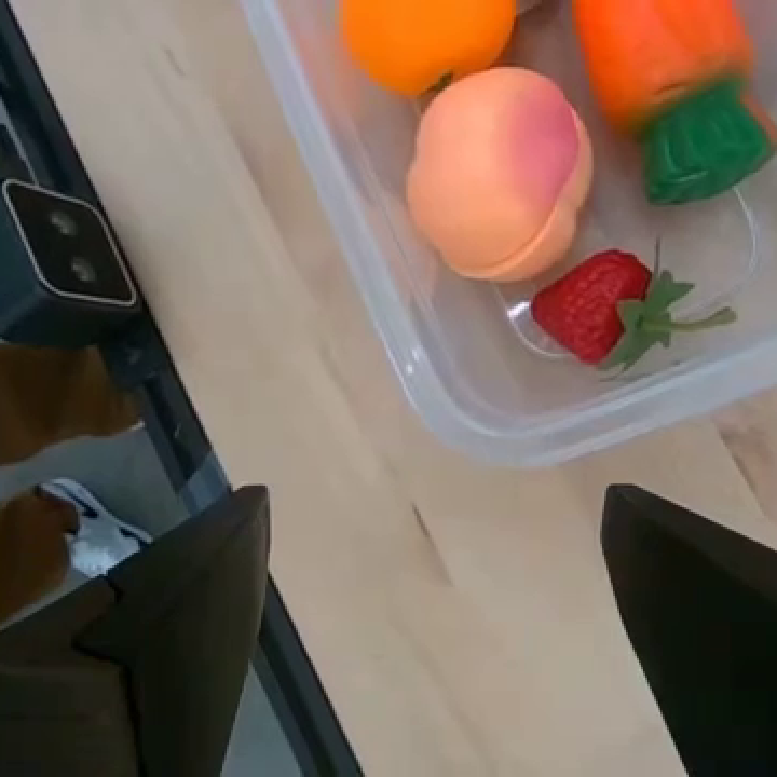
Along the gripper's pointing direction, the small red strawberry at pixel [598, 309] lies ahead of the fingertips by 9 cm.
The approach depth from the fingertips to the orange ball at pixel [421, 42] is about 11 cm.
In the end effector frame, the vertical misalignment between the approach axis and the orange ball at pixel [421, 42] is 8 cm up.
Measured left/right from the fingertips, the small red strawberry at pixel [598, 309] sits 5 cm to the right.
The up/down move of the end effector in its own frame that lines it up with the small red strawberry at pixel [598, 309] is 1 cm up.
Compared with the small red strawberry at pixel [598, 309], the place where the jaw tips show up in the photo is lower.
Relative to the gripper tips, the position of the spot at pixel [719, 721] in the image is lower.
